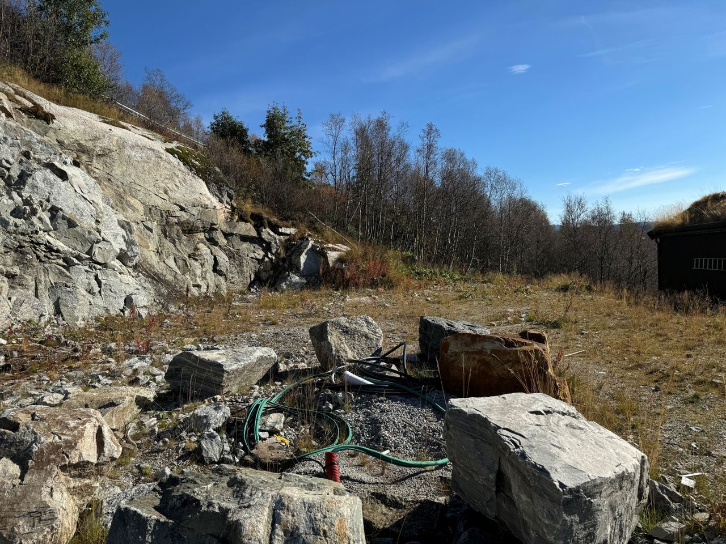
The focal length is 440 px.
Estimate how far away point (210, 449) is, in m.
3.48
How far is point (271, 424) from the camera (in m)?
3.96
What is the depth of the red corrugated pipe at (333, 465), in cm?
301.2
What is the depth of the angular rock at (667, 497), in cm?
273.6
